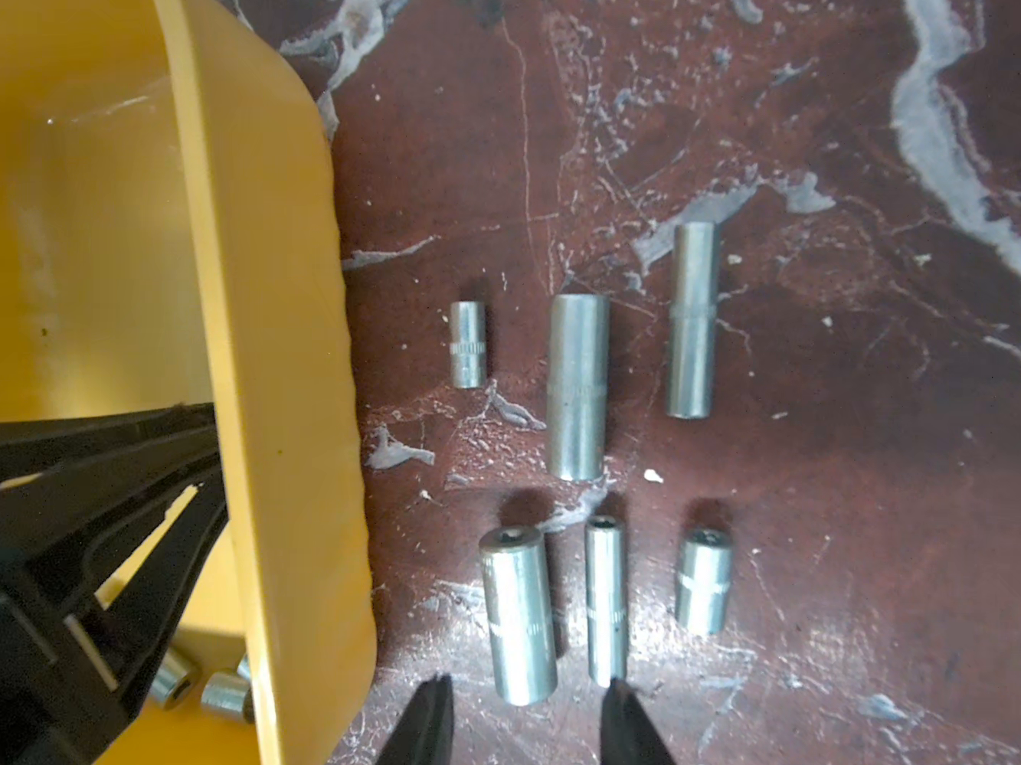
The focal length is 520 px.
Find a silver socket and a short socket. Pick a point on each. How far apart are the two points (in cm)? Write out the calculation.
Silver socket: at (514, 558), depth ≈ 15.1 cm
Short socket: at (468, 315), depth ≈ 15.4 cm
Offset across the image ≈ 6.8 cm
Depth offset = 15.4 - 15.1 = 0.3 cm
Total distance = √(offset across the image² + depth offset²) = √(6.8² + 0.3²) = 6.8 cm
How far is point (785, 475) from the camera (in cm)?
14.5
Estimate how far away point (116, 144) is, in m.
0.185
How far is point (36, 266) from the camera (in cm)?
20.1
